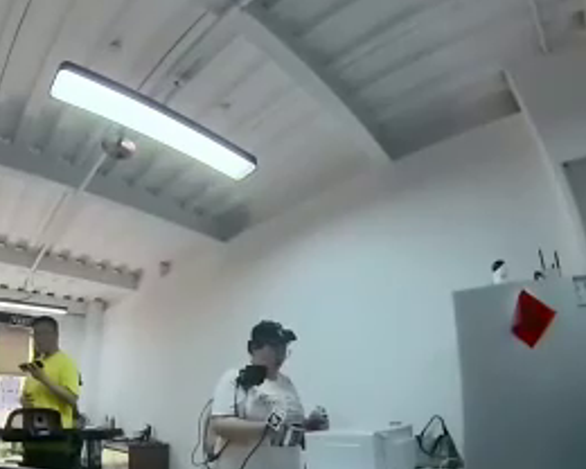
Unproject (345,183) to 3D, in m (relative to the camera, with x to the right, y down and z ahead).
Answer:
(0.390, -0.380, 2.629)

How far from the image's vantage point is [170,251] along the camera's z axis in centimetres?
370.8

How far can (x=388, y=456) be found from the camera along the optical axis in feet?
3.454

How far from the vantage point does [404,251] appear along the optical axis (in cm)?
213.4

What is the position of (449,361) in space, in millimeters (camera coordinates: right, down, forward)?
(872, 642, 1702)

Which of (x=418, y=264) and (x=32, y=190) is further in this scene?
(x=32, y=190)

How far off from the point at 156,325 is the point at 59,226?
4.946ft

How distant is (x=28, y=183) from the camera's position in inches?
95.40

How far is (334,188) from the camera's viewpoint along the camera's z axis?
266.0cm

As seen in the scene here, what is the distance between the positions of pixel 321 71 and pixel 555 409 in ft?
6.131

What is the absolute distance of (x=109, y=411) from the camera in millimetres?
3743

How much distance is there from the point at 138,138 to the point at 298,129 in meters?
1.081

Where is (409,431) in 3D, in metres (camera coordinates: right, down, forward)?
(0.526, 0.807, 1.264)

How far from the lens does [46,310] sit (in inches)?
148.85

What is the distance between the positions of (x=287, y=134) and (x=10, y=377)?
4907 mm

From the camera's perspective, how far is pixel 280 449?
50.53 inches

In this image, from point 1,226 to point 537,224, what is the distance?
14.145 ft

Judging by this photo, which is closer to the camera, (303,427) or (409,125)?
(303,427)

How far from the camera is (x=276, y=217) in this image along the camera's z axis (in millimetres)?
2942

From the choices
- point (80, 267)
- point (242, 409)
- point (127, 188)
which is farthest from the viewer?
point (80, 267)

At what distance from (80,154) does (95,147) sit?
0.502 ft

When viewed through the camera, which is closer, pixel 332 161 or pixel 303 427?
pixel 303 427

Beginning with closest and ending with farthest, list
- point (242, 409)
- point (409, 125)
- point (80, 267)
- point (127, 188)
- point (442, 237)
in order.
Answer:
point (242, 409) → point (442, 237) → point (409, 125) → point (127, 188) → point (80, 267)
